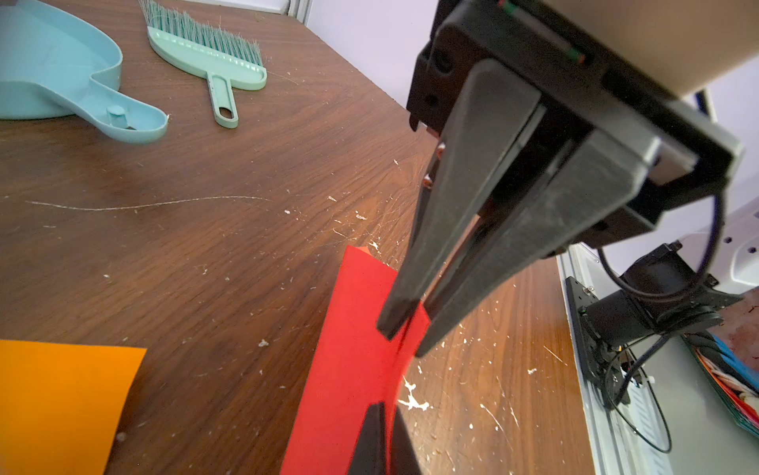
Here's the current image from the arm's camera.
The separation between the fingertips and the green brush measures 40.1 cm.
